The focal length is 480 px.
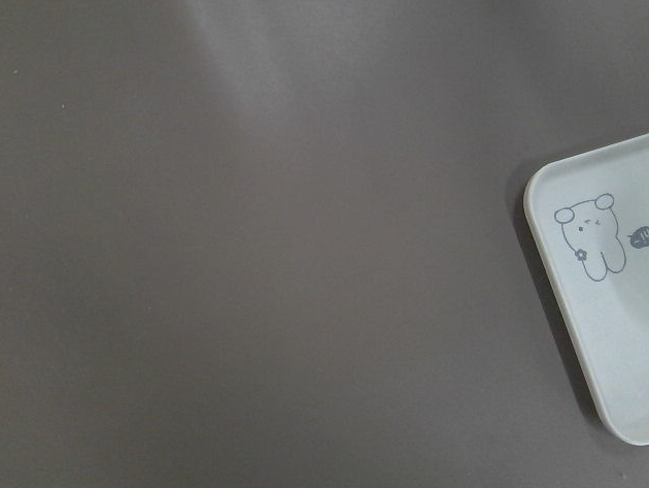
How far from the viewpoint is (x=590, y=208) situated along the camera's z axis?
38.4cm

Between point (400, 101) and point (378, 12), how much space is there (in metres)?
0.073

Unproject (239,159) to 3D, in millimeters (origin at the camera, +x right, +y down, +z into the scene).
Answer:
(-58, -58, 328)

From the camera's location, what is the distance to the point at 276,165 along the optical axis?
0.333 metres

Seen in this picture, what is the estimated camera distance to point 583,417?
35.6 centimetres

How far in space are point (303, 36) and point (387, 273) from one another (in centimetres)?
18.4

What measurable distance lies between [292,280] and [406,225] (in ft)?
0.305

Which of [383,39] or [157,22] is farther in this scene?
[383,39]

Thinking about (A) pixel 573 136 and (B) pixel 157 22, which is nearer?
(B) pixel 157 22

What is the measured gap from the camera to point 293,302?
32.2 centimetres

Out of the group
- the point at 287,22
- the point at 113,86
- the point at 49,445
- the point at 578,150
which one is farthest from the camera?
the point at 578,150

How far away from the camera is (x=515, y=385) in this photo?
0.348 meters

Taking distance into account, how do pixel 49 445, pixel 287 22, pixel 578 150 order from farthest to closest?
pixel 578 150 → pixel 287 22 → pixel 49 445

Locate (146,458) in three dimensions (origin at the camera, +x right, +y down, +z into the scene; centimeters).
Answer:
(-10.7, 12.9, 28.8)

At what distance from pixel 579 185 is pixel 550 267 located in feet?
0.255

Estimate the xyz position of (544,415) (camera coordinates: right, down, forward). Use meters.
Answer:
(0.161, 0.125, 0.349)

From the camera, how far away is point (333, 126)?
347 millimetres

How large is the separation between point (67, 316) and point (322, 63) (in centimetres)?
24.3

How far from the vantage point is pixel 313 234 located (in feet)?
1.089

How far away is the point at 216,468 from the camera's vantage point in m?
0.296

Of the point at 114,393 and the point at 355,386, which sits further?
the point at 355,386

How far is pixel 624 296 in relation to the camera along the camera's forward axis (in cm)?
37.9

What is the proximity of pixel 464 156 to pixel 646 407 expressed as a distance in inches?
9.46
